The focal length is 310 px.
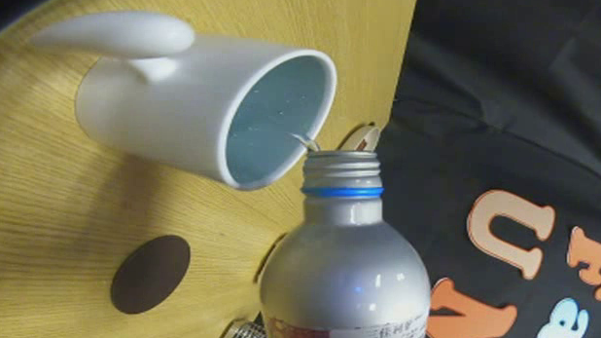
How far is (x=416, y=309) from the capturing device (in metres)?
0.09

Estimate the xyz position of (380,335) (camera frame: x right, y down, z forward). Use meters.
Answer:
(0.025, 0.060, 0.084)

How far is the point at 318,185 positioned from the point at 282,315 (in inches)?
2.03

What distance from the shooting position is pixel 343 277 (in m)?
0.09

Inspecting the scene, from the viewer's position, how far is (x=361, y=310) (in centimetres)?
8.5

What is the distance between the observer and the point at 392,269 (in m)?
0.09

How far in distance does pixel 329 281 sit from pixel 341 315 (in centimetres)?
1.3

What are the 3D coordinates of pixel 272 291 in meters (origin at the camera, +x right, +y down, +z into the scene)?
(-0.010, 0.047, 0.099)

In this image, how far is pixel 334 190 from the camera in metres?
0.10

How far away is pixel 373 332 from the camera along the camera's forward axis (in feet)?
0.28

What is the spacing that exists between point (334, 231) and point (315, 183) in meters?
0.02

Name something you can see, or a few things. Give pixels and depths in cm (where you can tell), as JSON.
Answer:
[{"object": "dark round coaster", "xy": [151, 274]}, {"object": "wooden tabletop", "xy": [0, 273]}, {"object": "silver bottle", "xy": [345, 292], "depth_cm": 8.7}]

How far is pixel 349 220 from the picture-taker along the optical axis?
0.334 ft

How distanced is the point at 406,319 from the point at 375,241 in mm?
32

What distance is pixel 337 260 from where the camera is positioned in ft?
0.30
